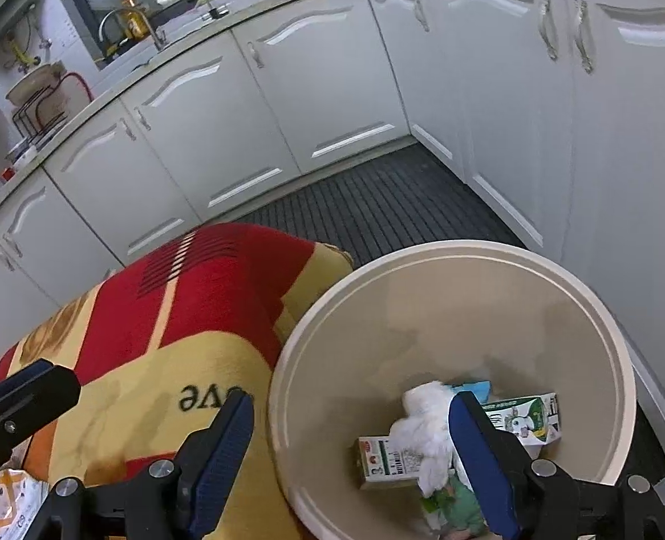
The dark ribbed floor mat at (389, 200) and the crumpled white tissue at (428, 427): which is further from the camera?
The dark ribbed floor mat
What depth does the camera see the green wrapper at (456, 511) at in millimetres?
298 millimetres
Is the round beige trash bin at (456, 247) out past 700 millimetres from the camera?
No
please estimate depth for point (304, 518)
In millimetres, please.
176 millimetres
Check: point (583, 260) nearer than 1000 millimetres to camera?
Yes
